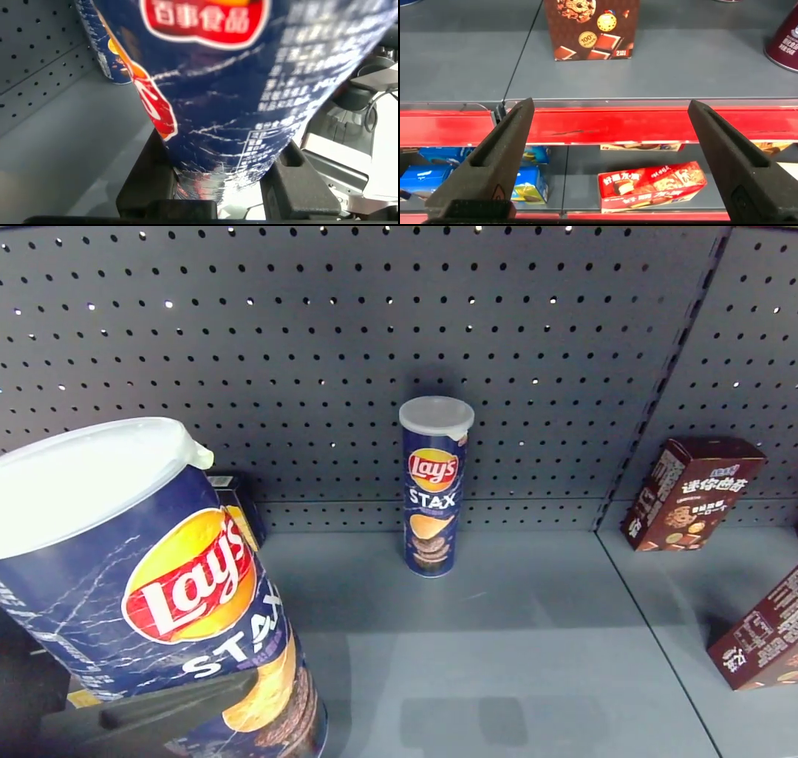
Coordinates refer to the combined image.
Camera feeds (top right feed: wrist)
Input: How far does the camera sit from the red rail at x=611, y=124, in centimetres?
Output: Approx. 20.5 centimetres
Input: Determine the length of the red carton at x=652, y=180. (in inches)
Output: Approx. 8.9 inches
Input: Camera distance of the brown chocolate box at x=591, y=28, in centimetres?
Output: Approx. 20.5 centimetres
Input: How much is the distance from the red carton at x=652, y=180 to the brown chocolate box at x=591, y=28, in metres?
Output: Approx. 0.352 metres
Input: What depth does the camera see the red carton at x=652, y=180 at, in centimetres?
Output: Approx. 43.7 centimetres
